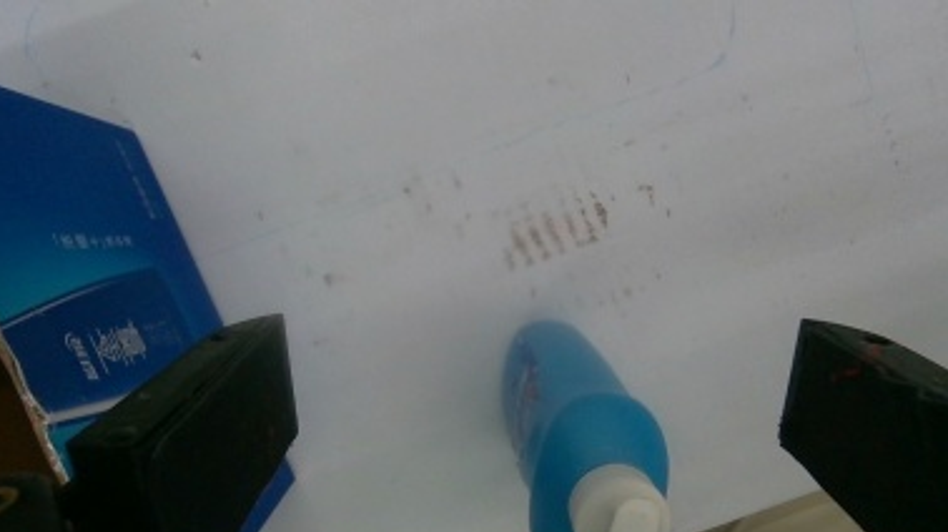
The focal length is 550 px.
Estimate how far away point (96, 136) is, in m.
0.285
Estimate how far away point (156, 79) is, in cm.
32.4
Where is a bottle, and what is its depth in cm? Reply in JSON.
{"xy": [585, 432], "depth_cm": 19.9}
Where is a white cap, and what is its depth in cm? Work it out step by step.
Position in the image: (620, 508)
Edge pixels: (573, 516), (668, 516)
Apparent size = 668 - 573 = 95 px
Physical size ≈ 3.0 cm
Distance = focal length * physical size / apparent size = 550 * 3.0 / 95 = 17.4 cm
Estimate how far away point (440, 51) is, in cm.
33.2
